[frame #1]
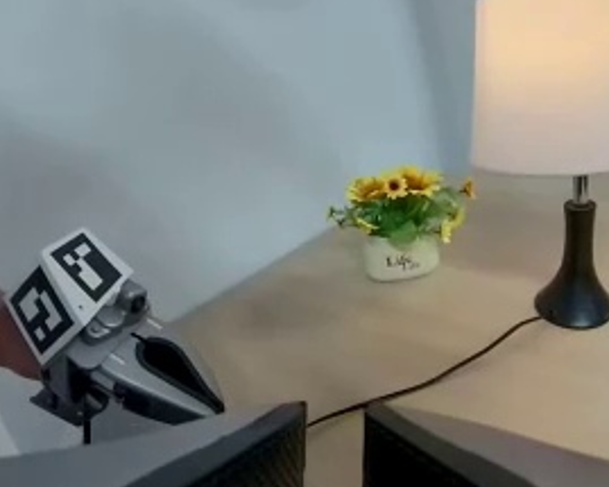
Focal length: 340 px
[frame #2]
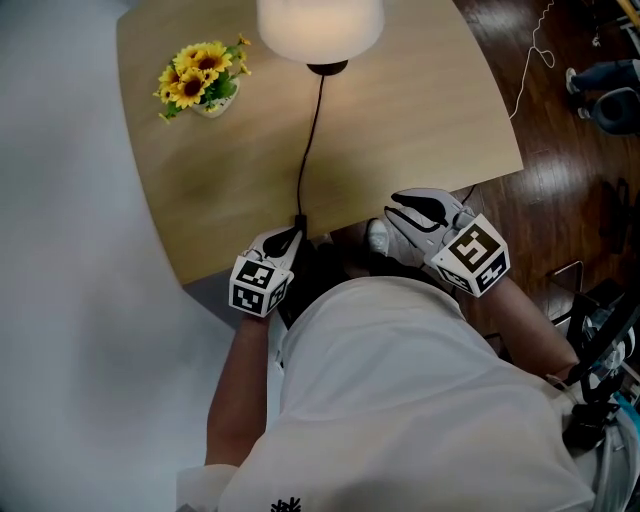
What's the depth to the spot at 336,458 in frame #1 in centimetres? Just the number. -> 28.0
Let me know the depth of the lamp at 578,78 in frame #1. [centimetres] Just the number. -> 20.0
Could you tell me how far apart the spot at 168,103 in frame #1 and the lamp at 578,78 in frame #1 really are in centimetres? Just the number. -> 61.7
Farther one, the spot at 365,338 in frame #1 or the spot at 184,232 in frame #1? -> spot at 184,232 in frame #1
